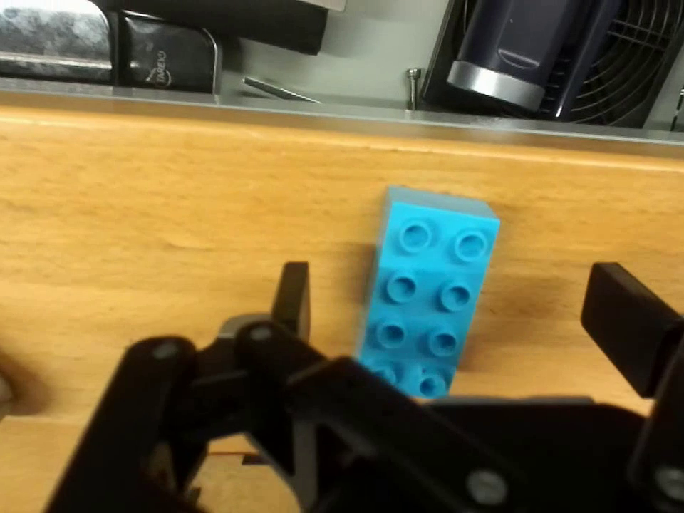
Which object, the point at (250, 462) or the point at (256, 147), has more distance to the camera?
1: the point at (256, 147)
2: the point at (250, 462)
Answer: 2
Which object, the point at (209, 209) or the point at (407, 85), has more distance to the camera?
1: the point at (209, 209)
2: the point at (407, 85)
Answer: 2
Which object, the point at (583, 370) or the point at (83, 158), has more distance to the camera?
1: the point at (583, 370)
2: the point at (83, 158)
Answer: 1
Which object, the point at (127, 462) or the blue block at (428, 299), has more distance to the camera?
1: the blue block at (428, 299)
2: the point at (127, 462)
Answer: 1
what's the real distance the blue block at (428, 299) to the point at (256, 147)
1: 0.105 m
2: 0.070 m
3: 0.159 m
Answer: 2
distance the point at (209, 209) and the point at (127, 462)
1: 0.101 m
2: 0.209 m
3: 0.048 m
Answer: 1
